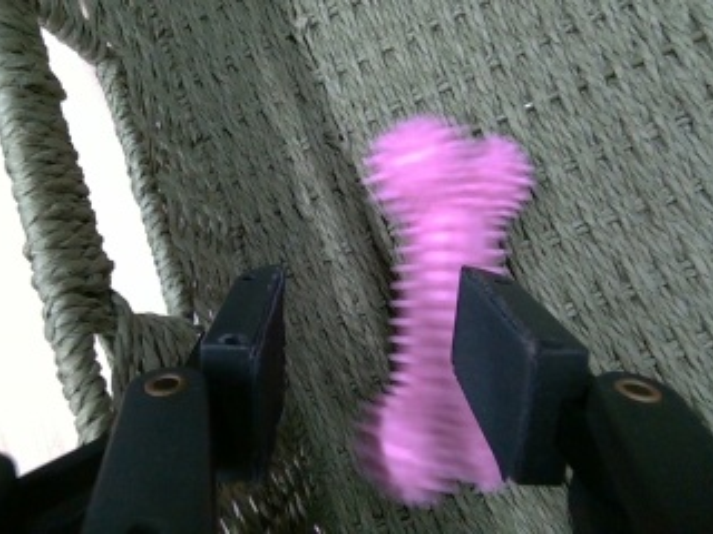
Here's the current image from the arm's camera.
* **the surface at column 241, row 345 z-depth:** 0.070 m
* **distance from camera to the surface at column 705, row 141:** 0.181 m
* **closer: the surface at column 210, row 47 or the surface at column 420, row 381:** The surface at column 420, row 381
